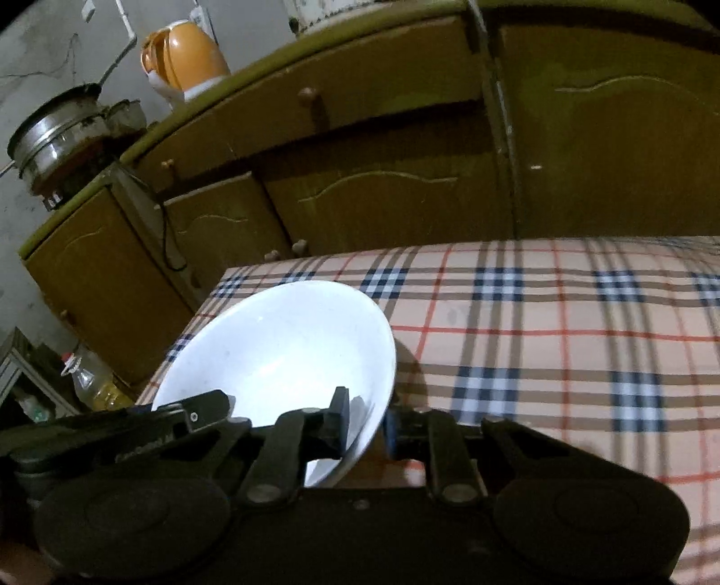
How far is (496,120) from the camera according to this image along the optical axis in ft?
1.036

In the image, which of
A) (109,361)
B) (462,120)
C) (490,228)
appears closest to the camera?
(462,120)

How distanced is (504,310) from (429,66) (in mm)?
268

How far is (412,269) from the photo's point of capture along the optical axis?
297mm

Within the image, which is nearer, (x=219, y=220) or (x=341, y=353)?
(x=341, y=353)

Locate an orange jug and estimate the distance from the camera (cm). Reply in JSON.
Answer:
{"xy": [185, 56], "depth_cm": 47.0}

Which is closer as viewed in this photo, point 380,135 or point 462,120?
point 462,120

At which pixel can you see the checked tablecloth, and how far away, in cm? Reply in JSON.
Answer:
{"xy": [540, 342], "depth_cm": 19.9}

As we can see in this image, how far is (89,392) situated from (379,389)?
1.093m

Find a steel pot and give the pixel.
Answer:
(54, 135)

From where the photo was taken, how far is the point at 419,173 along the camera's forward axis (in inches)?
16.10

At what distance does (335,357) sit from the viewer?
0.188m

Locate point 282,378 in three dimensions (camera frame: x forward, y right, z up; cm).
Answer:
(20.3, -4.9, -3.9)

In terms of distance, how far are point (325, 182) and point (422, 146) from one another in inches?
6.36

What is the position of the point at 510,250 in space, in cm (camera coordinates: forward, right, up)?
(27.4, 13.3, 5.8)

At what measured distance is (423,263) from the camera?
299 millimetres

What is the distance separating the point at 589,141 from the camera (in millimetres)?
276

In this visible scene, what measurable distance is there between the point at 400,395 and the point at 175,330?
34.65 inches

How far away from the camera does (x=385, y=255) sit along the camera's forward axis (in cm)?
32.9

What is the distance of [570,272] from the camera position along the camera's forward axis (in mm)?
231
